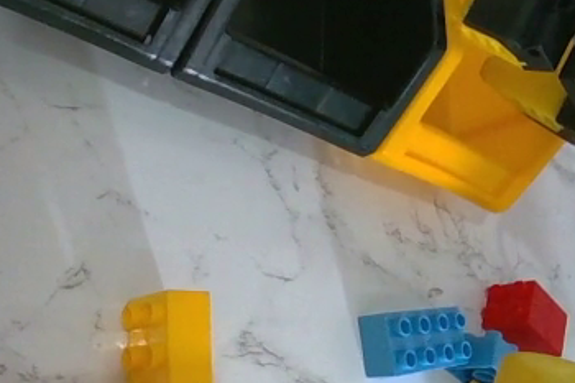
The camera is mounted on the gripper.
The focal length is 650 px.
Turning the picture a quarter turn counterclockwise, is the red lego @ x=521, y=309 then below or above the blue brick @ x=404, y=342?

above

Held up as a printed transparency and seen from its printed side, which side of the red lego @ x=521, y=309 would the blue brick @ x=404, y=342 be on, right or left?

left

